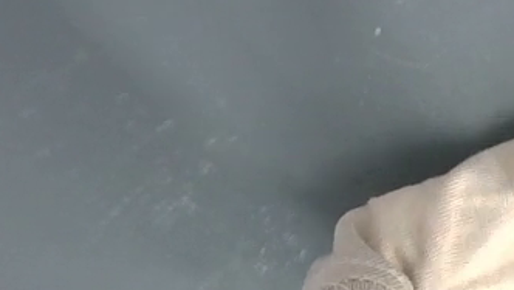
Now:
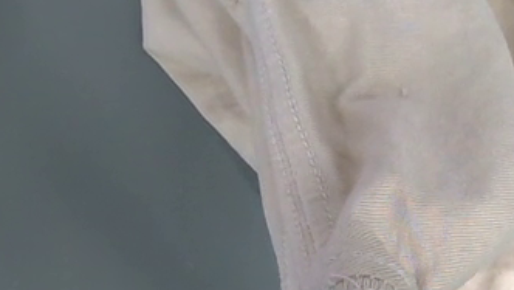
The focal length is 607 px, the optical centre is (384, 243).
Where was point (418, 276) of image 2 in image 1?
moved
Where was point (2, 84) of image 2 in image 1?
out of view
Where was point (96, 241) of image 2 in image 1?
out of view
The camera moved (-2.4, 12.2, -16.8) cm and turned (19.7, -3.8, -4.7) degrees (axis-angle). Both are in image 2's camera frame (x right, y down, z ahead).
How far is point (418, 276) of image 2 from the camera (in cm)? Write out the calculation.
In image 1: it moved, so can't triangulate
Depth by eye ≈ 14.6 cm
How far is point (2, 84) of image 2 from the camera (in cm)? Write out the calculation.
In image 1: out of view, so can't triangulate
Depth by eye ≈ 30.5 cm
